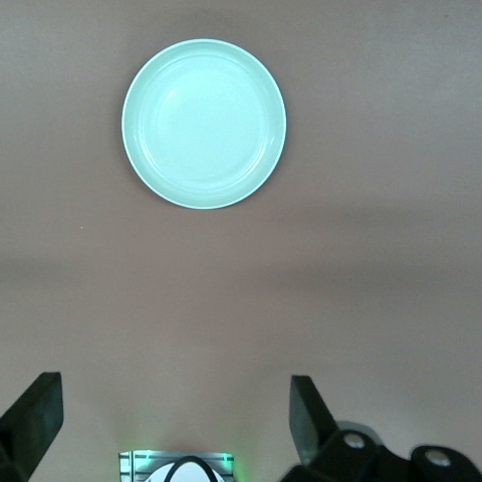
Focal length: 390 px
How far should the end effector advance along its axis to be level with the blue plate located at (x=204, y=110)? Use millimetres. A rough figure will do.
341 millimeters

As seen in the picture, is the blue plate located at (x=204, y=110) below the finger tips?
no

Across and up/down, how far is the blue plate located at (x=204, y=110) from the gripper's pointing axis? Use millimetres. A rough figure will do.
right 13 millimeters, then up 185 millimeters

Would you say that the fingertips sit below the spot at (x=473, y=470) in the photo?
no

